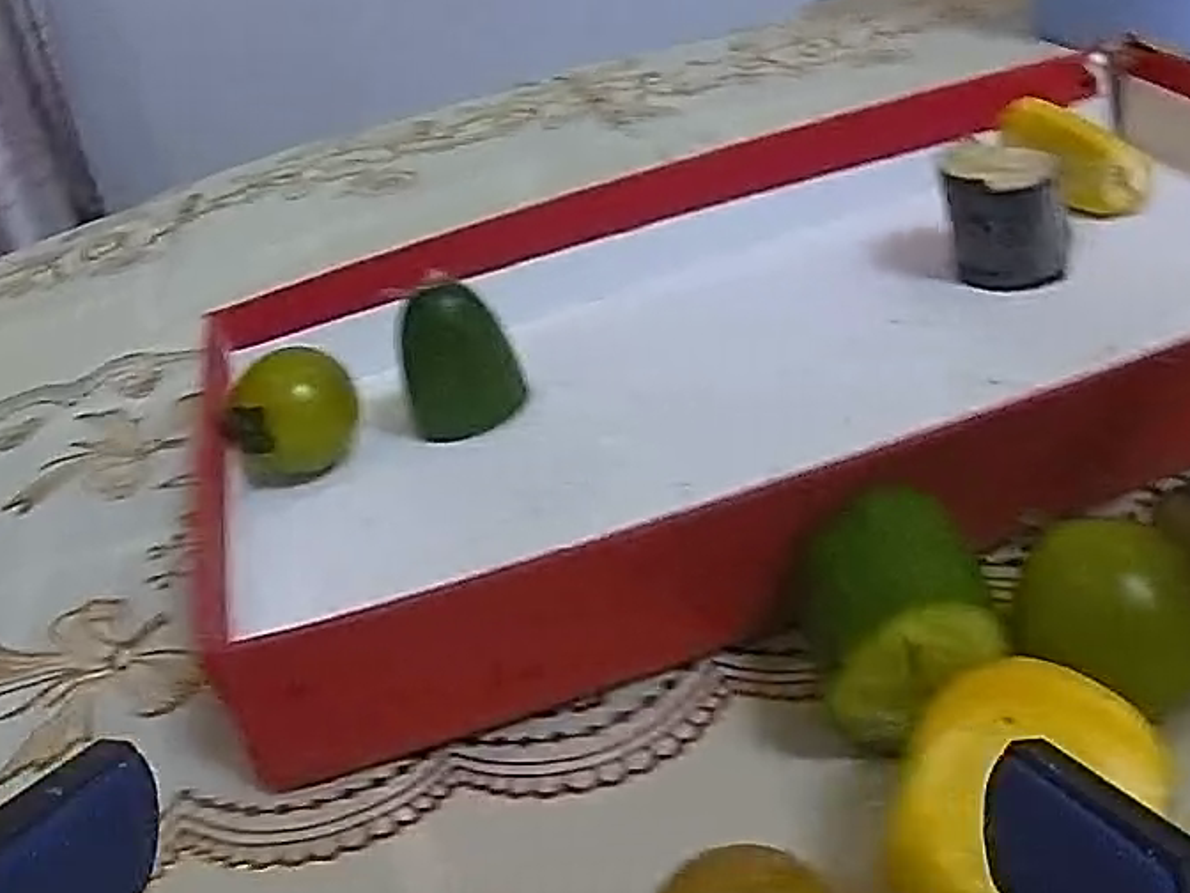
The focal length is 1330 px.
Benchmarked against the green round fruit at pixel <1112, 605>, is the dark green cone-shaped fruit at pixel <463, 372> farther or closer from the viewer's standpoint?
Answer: farther
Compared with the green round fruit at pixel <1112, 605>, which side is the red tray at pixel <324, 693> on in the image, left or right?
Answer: left
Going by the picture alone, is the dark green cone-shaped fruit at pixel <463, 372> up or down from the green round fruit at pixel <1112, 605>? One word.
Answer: up
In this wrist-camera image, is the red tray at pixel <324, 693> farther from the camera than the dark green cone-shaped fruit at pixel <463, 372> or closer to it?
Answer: closer
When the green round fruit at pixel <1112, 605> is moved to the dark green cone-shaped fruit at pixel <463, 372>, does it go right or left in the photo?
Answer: left
